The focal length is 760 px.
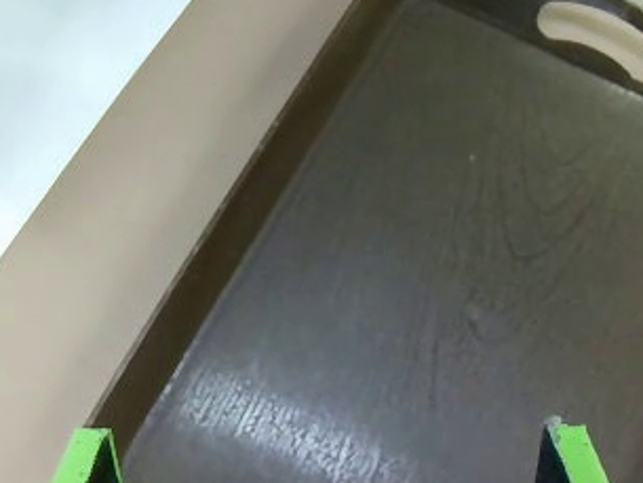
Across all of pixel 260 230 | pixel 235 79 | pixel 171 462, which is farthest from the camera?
pixel 235 79

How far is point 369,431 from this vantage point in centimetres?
38.8

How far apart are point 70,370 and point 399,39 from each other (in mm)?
279

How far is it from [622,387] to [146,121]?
1.047ft

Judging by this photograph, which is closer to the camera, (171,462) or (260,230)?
(171,462)

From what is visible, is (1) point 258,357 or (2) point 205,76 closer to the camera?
(1) point 258,357

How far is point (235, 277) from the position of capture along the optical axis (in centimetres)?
41.8

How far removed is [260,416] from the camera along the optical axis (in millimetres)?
394

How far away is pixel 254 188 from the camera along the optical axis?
416 mm

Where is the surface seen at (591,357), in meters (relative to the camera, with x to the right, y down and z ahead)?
(0.146, 0.063, 0.391)

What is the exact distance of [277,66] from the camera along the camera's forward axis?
46.3cm

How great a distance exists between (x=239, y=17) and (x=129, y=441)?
27.1 centimetres

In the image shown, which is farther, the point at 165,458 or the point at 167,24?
the point at 167,24

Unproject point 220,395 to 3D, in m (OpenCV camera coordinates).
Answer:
(-0.054, 0.082, 0.398)

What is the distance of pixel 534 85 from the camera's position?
44.4 cm

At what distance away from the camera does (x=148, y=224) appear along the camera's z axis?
436 mm

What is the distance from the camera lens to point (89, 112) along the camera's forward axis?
0.461 meters

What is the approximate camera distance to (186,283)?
0.397 metres

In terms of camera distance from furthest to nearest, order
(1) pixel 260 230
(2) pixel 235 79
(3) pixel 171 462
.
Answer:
1. (2) pixel 235 79
2. (1) pixel 260 230
3. (3) pixel 171 462

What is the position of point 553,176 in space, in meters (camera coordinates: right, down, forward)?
(0.134, -0.037, 0.425)

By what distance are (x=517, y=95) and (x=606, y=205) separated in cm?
8.5

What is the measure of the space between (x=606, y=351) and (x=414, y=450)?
0.117 m

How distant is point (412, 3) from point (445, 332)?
0.690 ft
